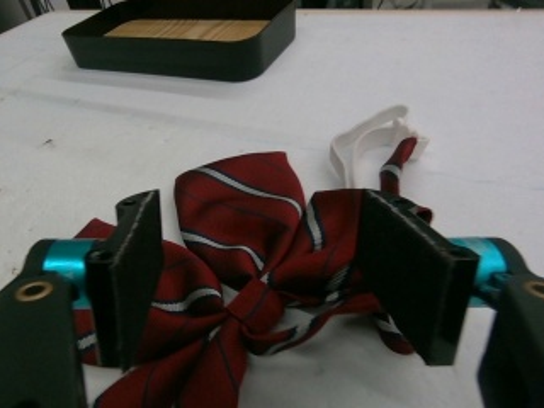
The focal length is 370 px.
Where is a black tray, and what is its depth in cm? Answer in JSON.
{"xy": [232, 60], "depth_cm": 26.3}
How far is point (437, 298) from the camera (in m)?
0.07
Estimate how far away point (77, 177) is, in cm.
21.9
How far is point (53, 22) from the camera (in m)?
0.49
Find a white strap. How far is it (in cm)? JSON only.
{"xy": [381, 131], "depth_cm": 19.3}
